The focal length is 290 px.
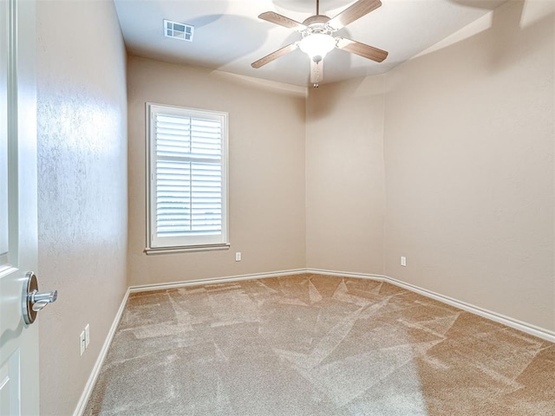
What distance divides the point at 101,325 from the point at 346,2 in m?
3.38

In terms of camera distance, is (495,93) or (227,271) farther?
(227,271)

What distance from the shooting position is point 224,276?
13.8 ft

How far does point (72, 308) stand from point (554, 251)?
3.47m

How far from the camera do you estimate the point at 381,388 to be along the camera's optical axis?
5.98ft

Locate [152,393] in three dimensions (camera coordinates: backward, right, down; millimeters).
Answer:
(-1774, -755, 1121)

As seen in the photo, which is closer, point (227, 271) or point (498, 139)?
point (498, 139)

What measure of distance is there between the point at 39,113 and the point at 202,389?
169cm

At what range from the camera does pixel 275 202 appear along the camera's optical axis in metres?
4.53

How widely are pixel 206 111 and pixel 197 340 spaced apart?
2.92 m

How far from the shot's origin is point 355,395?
1.76m

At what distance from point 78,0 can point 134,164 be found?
7.41 ft

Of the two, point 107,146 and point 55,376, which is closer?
point 55,376

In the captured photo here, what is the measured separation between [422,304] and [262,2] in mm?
3527

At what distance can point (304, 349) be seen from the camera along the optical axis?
7.54 feet

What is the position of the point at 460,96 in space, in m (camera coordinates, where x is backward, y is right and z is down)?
(-3.19, 1.98, -1.21)

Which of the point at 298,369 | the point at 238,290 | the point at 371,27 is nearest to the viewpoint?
the point at 298,369

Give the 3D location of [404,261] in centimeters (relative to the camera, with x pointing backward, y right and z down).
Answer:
(-395, 170, 72)

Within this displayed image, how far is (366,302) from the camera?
3402mm

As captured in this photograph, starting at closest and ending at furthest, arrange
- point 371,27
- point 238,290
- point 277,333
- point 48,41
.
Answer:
point 48,41 < point 277,333 < point 371,27 < point 238,290

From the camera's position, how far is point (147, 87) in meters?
3.76

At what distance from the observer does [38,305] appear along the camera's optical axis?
710mm

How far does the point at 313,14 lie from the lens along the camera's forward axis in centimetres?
291
